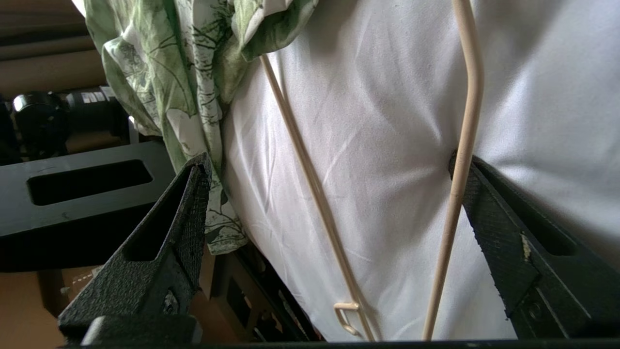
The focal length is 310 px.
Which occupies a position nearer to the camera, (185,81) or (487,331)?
(487,331)

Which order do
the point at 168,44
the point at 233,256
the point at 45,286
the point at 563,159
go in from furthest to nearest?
the point at 45,286
the point at 233,256
the point at 168,44
the point at 563,159

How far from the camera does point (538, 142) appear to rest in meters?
0.08

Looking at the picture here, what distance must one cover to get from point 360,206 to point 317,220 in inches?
1.79

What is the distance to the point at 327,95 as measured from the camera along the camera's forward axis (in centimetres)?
13.4

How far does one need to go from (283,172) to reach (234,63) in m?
0.07

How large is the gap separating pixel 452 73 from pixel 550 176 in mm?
37

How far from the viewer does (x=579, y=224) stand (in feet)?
0.26

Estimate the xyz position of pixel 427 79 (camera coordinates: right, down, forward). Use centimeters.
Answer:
(3.6, -2.9, 9.4)

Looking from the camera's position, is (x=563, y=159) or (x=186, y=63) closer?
(x=563, y=159)

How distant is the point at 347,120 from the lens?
129mm

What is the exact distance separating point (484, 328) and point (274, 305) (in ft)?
0.92

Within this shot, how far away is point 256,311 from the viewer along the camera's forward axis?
395 mm

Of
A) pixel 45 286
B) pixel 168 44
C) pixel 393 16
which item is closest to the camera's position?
pixel 393 16

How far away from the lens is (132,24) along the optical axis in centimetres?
33.8

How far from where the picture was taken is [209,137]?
24.8 cm

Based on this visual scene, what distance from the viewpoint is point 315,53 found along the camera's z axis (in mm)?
130

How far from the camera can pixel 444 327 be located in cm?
14.0

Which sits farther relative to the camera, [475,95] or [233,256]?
[233,256]

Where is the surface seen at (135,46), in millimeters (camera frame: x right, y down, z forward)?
(-203, -150, 358)

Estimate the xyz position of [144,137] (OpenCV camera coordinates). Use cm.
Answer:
(-30.6, -7.0, 57.0)

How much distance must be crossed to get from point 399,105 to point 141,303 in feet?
0.30
